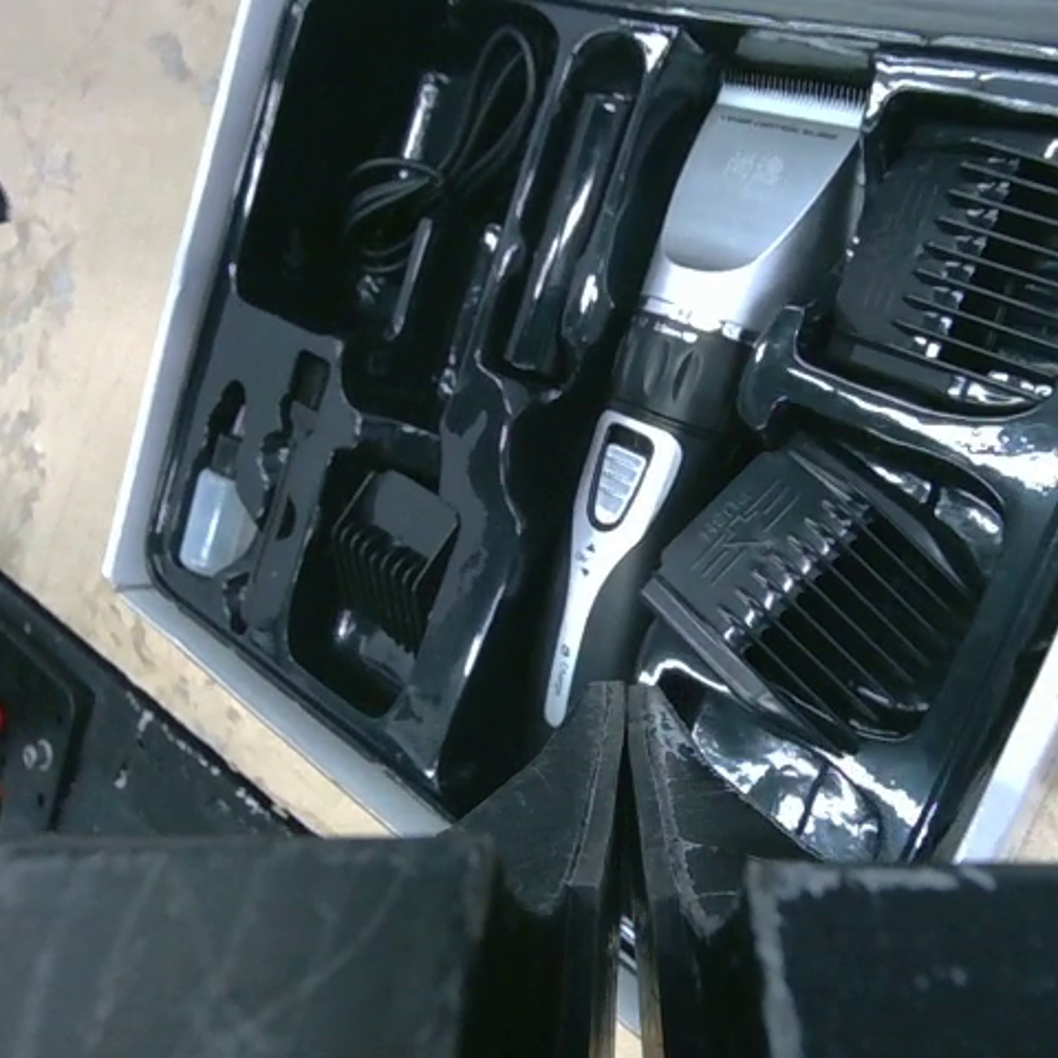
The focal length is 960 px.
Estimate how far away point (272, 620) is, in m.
0.273
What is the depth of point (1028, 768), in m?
0.154
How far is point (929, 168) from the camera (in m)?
0.178
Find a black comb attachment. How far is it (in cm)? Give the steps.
Location: (995, 219)
Edges: (926, 401), (1027, 131)
Size in the image = sqrt((1027 - 926)^2 + (401 - 131)^2) = 288 px
Physical size: about 5.0 cm
Depth = focal length * physical size / size in the image = 960 * 5.0 / 288 = 16.7 cm
